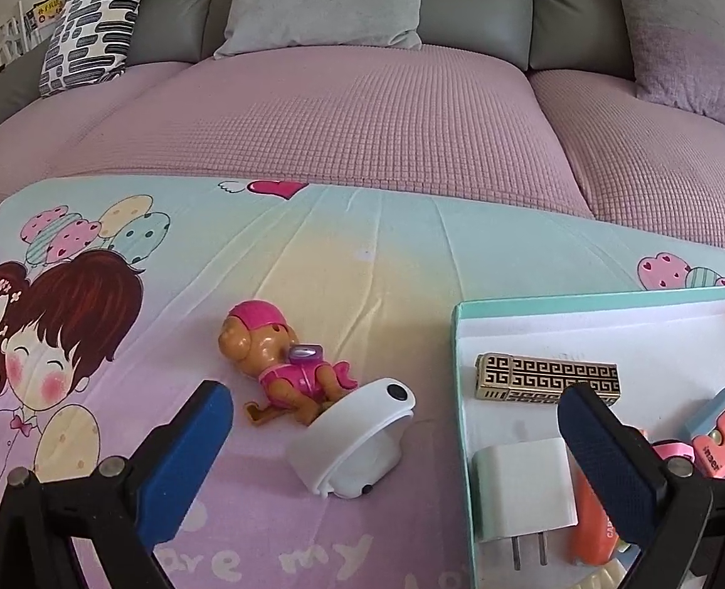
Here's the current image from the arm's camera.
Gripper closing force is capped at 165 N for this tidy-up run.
<question>what is distance of the white curved gadget near [353, 440] to the camera
Answer in a sentence.</question>
<answer>It's about 140 millimetres away.</answer>
<question>Which is the far one, the white charger plug near [522, 490] or the spot near [332, 281]? Answer in a sentence.</question>
<answer>The spot near [332, 281] sits farther back.</answer>
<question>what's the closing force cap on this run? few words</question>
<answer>165 N</answer>
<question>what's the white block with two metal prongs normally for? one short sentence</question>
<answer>It plugs into a wall outlet to charge devices.</answer>
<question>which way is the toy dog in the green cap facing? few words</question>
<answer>Its cap is pink, and it faces left.</answer>
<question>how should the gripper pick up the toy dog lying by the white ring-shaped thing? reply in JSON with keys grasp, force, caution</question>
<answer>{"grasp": "close the jaws around the torso", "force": "light", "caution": "avoid snagging the white piece touching it"}</answer>
<question>how far between the toy puppy near [282, 364] and the sofa near [382, 138]
Tell me briefly.</question>
<answer>Around 282 millimetres, point to point.</answer>
<question>Point [246, 14] is how far from point [663, 269]? Tell me briefly.</question>
<answer>Roughly 774 millimetres in a straight line.</answer>
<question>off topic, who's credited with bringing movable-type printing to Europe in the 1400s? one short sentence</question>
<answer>Johannes Gutenberg is credited with it.</answer>
